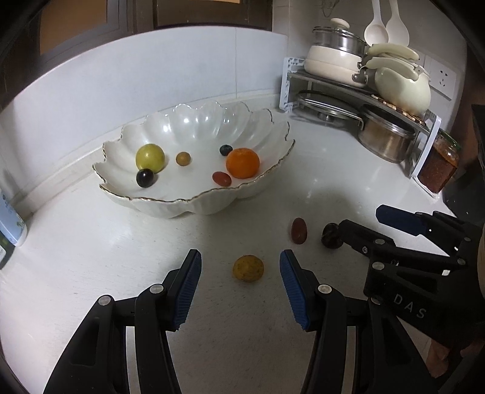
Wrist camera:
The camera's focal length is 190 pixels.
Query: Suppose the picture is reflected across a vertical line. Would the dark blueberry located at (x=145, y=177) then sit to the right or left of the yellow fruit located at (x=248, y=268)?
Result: right
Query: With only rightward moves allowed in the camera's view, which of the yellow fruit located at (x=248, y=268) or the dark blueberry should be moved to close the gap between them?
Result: the dark blueberry
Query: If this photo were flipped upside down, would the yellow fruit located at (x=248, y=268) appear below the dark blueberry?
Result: no
